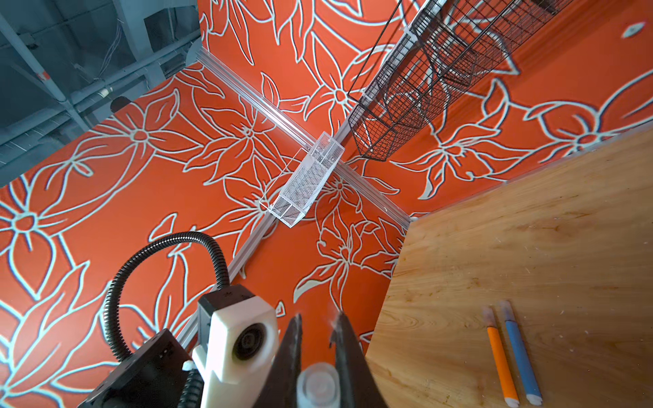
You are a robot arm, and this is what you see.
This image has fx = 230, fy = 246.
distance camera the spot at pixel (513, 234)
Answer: 45.6 cm
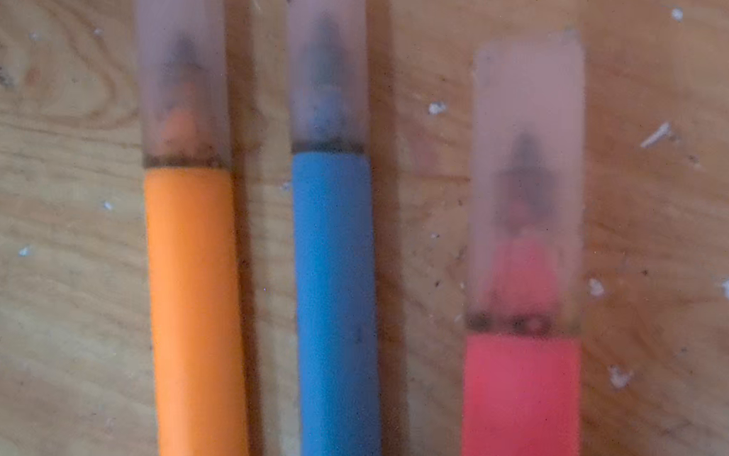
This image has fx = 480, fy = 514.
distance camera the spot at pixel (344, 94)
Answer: 9.6 cm
